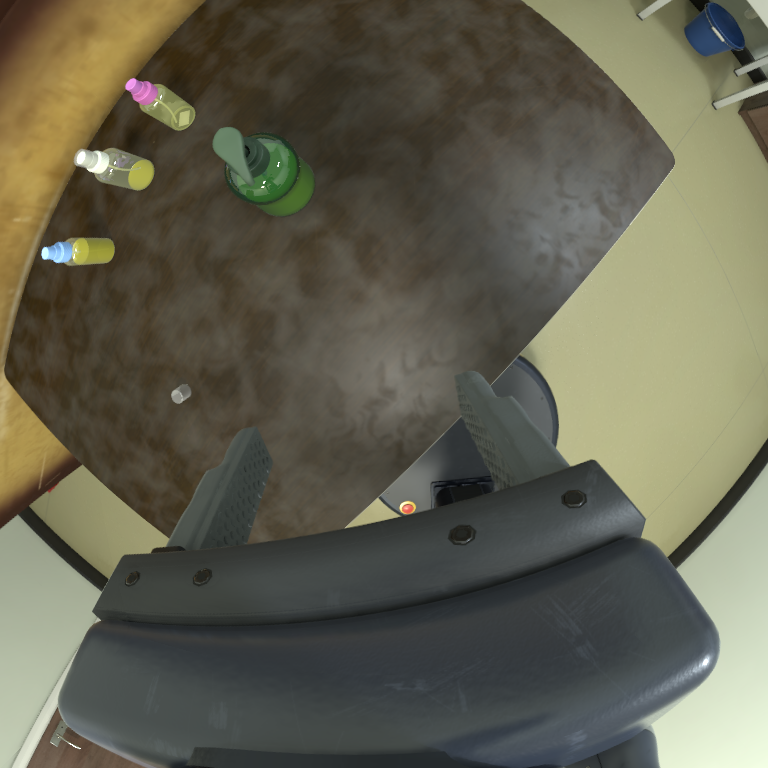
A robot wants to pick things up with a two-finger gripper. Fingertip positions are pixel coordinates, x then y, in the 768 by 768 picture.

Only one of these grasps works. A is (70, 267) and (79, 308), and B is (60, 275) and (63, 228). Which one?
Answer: B

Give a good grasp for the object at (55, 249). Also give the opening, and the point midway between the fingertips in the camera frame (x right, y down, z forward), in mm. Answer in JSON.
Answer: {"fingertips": [[64, 271], [67, 232]], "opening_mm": 43, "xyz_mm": [-341, -142, 276]}

